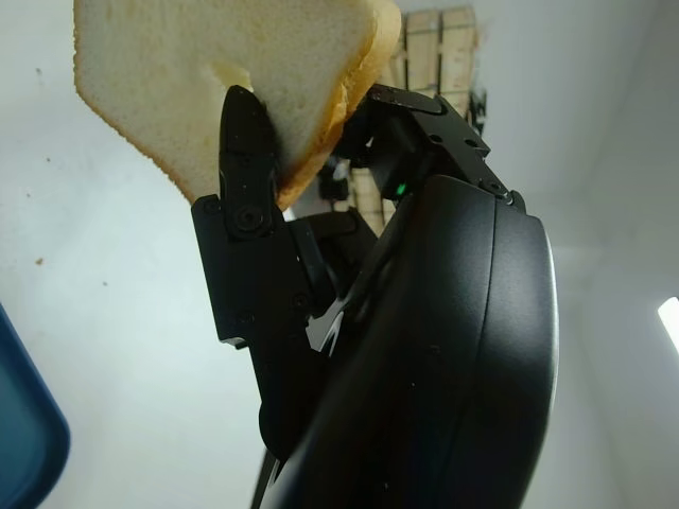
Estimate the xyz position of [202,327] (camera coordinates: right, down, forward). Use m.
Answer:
(-0.148, 0.088, 0.366)

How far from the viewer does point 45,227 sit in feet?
0.67

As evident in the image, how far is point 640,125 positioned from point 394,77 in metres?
2.13

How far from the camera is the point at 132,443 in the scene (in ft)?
0.88

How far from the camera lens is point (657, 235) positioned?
241.5 cm

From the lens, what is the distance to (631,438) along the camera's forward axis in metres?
2.44

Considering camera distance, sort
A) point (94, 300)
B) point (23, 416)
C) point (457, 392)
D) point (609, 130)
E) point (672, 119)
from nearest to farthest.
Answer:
point (457, 392) → point (23, 416) → point (94, 300) → point (672, 119) → point (609, 130)

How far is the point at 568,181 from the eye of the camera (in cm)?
348.7

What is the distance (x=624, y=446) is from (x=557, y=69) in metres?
3.21

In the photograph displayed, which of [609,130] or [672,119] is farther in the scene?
[609,130]

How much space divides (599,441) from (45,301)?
3.85m

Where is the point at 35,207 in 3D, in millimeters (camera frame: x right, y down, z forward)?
(-185, -27, 197)

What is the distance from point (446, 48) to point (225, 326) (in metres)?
3.14

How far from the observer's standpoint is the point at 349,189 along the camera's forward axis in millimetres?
3595

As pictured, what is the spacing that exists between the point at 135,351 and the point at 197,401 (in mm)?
119

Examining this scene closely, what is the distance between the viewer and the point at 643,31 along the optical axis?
2449mm

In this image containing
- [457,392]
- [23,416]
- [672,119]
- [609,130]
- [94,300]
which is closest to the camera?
[457,392]

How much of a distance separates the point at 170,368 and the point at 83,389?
0.09 m

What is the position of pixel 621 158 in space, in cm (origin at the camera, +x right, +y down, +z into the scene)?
(263.4, -83.7, 285.2)

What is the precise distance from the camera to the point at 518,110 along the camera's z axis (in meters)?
3.06

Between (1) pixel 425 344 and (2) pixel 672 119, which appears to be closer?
(1) pixel 425 344

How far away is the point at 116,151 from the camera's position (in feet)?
0.83
